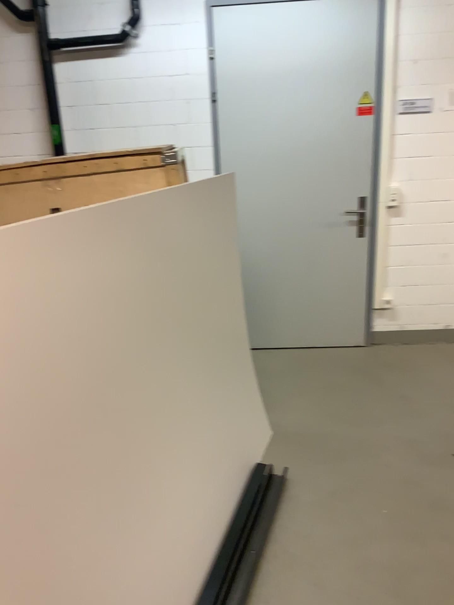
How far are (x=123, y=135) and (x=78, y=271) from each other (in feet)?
7.47

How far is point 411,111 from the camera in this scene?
3.24 metres

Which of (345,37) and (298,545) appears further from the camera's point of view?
(345,37)

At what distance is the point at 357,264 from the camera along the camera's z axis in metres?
3.55

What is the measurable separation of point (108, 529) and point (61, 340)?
57 centimetres

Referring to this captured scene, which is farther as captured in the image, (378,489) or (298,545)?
(378,489)

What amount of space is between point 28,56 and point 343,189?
2248 mm

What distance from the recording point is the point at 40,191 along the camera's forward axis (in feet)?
6.19

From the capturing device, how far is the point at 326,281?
3602mm

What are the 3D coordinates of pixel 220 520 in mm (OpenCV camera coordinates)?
(-24, 893, 1997)

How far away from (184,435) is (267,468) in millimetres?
680

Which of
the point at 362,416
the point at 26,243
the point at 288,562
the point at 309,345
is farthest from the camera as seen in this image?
the point at 309,345

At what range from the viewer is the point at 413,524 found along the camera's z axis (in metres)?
2.03

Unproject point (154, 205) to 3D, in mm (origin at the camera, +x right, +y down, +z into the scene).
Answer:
(-245, -306, 1698)

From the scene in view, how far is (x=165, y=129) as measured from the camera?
3.34 meters

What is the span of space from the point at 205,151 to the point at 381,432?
2081 millimetres

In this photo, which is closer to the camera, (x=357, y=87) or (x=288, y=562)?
(x=288, y=562)

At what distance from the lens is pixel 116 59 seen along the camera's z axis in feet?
10.6

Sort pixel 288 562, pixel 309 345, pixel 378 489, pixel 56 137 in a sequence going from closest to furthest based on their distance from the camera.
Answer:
pixel 288 562 < pixel 378 489 < pixel 56 137 < pixel 309 345

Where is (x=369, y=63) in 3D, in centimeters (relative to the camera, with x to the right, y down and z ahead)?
(90, -146, 316)

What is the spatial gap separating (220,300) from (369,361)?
165 centimetres

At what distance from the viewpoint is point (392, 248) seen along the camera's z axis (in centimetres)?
352

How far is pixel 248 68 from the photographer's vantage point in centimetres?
320
